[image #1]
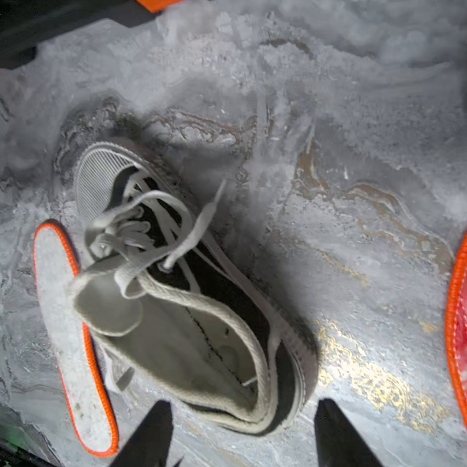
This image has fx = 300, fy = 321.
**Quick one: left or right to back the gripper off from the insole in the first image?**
right

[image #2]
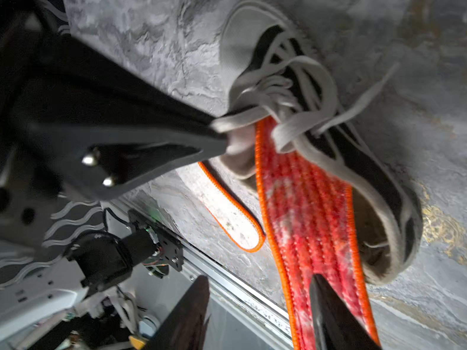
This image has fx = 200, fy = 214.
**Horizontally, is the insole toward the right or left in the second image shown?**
right

